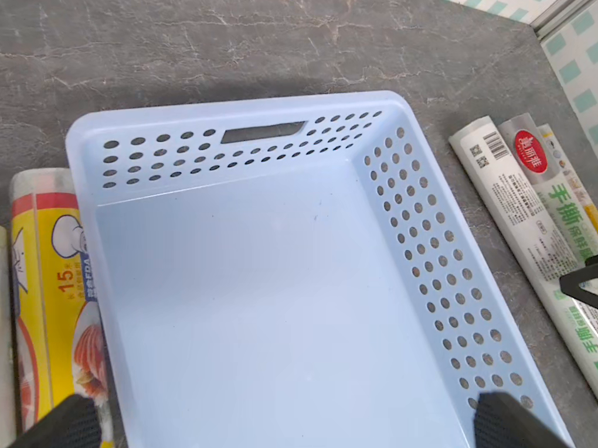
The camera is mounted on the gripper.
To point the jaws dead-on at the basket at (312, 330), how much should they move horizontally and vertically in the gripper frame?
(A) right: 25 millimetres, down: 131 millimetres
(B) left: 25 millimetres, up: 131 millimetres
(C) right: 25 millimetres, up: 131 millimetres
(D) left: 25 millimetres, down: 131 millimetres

A

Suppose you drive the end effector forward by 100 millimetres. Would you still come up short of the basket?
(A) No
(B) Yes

B

